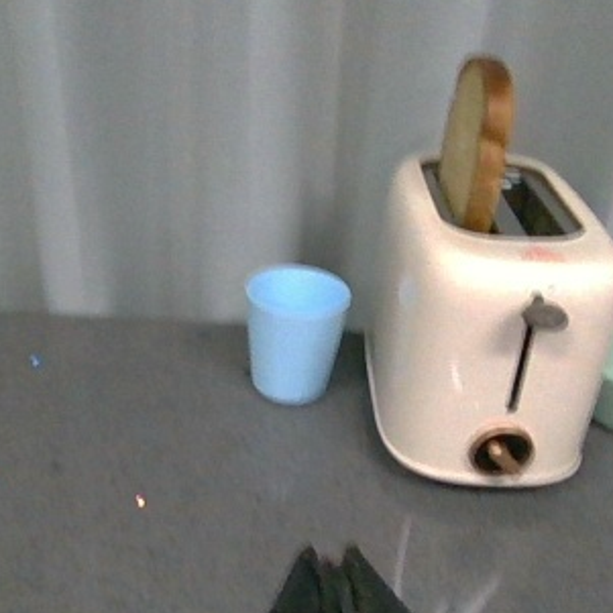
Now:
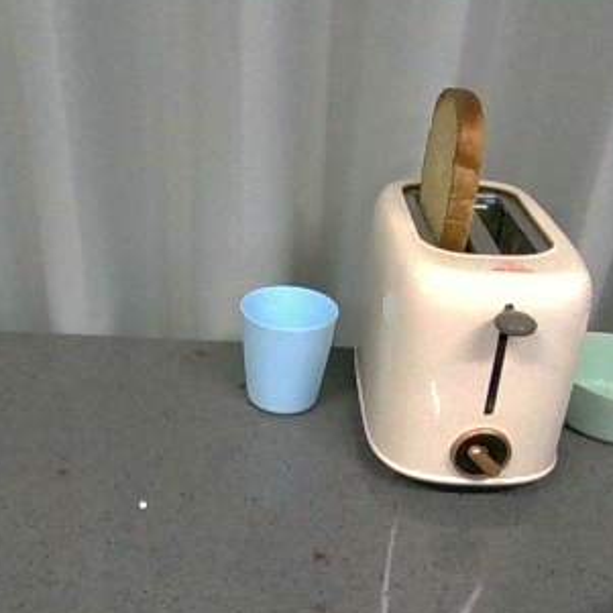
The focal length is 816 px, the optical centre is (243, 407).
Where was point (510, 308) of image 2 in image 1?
[538, 298]
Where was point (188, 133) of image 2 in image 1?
[192, 103]
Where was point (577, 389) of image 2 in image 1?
[605, 384]
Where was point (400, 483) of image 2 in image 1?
[413, 481]
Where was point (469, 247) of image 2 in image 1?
[493, 228]
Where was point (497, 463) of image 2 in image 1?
[519, 462]
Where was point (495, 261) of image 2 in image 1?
[522, 246]
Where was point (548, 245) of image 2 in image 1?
[578, 227]
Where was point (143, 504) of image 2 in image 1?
[141, 500]
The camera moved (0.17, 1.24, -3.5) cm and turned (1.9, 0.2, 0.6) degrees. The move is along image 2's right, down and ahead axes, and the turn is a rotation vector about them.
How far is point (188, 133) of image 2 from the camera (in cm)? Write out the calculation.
Match in image 1: (192, 103)
Lens distortion: small
Corrected for the turn = (192, 103) rotated by (-1.9, -0.2, -0.6) degrees = (187, 134)
Disparity in x = 187 − 188 = -1 px, too small to triangulate
Estimated depth ≈ 68.0 cm
